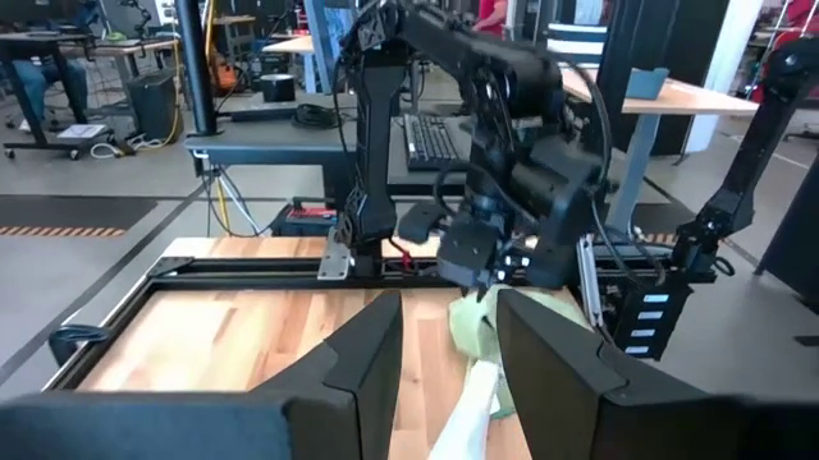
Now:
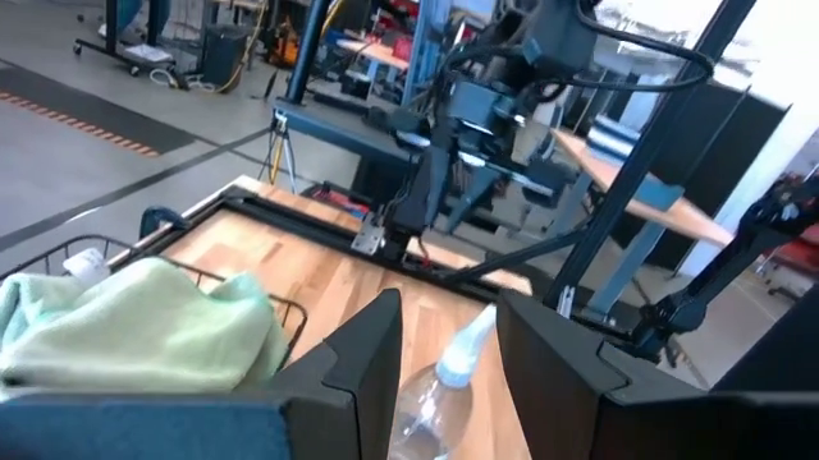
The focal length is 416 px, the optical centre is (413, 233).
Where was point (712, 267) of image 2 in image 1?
[746, 148]
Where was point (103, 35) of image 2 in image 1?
[27, 130]
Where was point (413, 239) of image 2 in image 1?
[386, 242]
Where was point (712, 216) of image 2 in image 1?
[701, 85]
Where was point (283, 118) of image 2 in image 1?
[205, 155]
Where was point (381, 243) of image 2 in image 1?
[351, 261]
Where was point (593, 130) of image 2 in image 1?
[550, 41]
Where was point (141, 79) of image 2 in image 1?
[84, 160]
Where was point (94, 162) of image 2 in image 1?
[61, 264]
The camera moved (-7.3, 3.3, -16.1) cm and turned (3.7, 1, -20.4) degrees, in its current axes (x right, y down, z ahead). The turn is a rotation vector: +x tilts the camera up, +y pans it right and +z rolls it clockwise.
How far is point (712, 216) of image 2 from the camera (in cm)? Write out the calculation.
Same point in image 1: (701, 85)
Lens distortion: small
Corrected for the turn = (701, 85) rotated by (-3.7, -1, 20.4) degrees = (715, 220)
Parallax in y = 220 − 216 = 4 px, too small to triangulate
Depth ≈ 380.4 cm
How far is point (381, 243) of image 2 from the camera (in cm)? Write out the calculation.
Same point in image 1: (351, 261)
Lens distortion: small
Corrected for the turn = (351, 261) rotated by (-3.7, -1, 20.4) degrees = (333, 263)
Parallax in x = 333 − 381 = -48 px
Pixels from centre = 333 − 413 = -80 px
Depth = (focal length × move right − pixels from centre × move ahead) / parallax = (416 × (-7.3) − (-80) × (-16.1)) / (-48) = (-3036.8 − 1288) / (-48) = -4324.8 / (-48) = 90.1 cm
